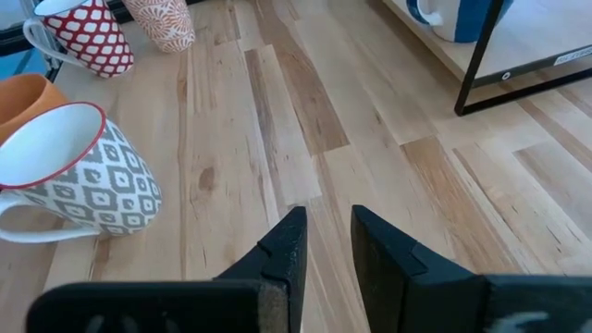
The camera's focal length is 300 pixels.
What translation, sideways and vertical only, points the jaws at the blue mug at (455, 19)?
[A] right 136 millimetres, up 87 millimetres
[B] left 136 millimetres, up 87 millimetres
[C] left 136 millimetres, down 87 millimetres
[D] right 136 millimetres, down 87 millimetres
[A] right 136 millimetres, up 87 millimetres
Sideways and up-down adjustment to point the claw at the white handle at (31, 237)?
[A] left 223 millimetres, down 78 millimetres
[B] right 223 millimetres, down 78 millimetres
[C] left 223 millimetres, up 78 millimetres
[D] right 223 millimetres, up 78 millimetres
[A] left 223 millimetres, down 78 millimetres
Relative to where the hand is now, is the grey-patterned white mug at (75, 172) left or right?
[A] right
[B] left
[B] left
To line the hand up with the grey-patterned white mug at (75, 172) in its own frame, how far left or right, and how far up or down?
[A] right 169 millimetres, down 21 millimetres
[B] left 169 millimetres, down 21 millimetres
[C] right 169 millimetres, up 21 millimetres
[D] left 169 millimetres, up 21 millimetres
[B] left 169 millimetres, down 21 millimetres
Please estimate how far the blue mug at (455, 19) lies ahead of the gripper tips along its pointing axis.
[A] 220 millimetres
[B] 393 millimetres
[A] 220 millimetres
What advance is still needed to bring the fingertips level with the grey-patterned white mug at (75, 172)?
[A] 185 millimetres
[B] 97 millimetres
[B] 97 millimetres
